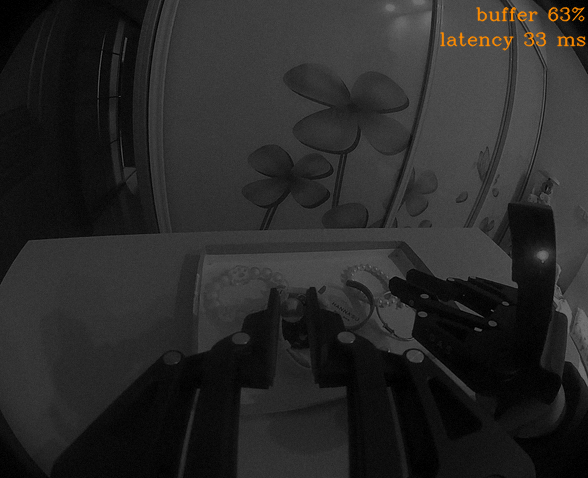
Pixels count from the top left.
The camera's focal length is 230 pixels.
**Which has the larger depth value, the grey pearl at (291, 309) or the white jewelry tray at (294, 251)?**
the white jewelry tray

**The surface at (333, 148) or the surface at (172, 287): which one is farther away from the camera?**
the surface at (333, 148)

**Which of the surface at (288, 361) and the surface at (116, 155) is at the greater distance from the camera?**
the surface at (116, 155)

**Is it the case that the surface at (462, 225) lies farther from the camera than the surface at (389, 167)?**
yep

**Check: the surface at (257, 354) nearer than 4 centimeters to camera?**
nope

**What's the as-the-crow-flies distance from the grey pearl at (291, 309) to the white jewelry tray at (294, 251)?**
17.4 centimeters

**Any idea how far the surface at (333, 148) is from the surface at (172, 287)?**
58.2 centimeters

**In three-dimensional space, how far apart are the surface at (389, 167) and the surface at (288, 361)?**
74.4 centimeters

